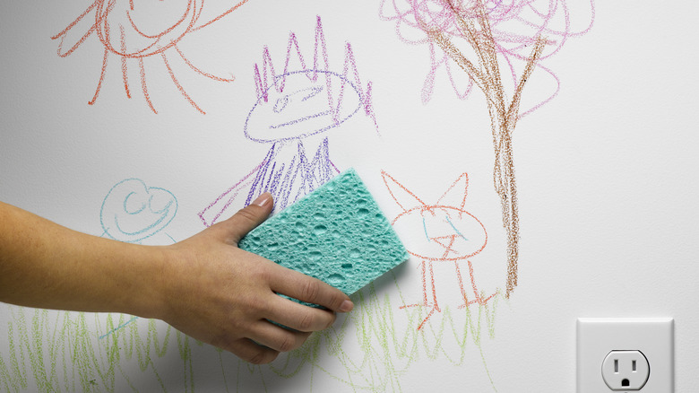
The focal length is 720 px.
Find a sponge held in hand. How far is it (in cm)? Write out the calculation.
Pixel: (332, 235)
Opposite edges: (247, 233), (400, 240)
Apparent span = √((400 − 247)² + (240 − 233)²) = 153 px
Physical span ≈ 10.9 cm
Depth = focal length × physical span ÷ apparent span = 720 × 10.9 ÷ 153 = 51.3 cm
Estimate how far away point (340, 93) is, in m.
0.533
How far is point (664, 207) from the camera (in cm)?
52.4
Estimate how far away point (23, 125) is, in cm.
55.2
